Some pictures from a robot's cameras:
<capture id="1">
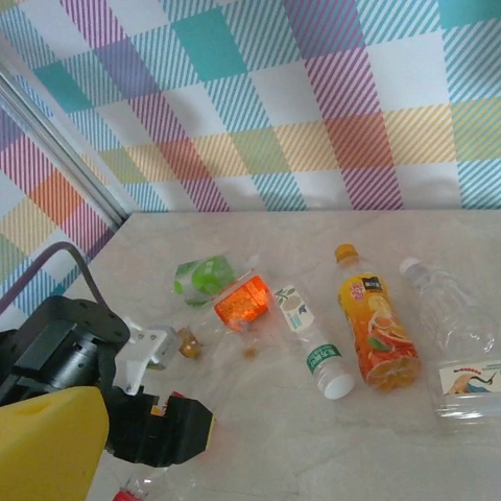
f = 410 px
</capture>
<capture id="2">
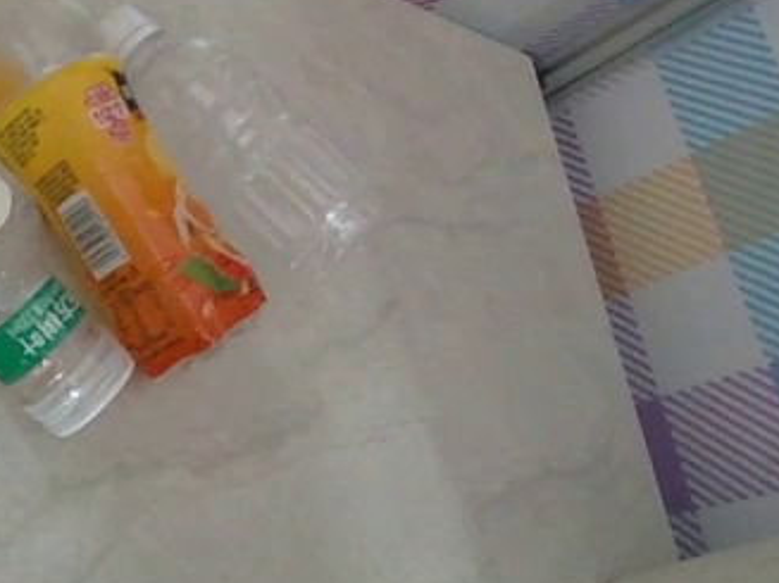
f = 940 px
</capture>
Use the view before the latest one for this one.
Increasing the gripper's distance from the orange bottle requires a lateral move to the left.
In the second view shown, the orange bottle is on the left.
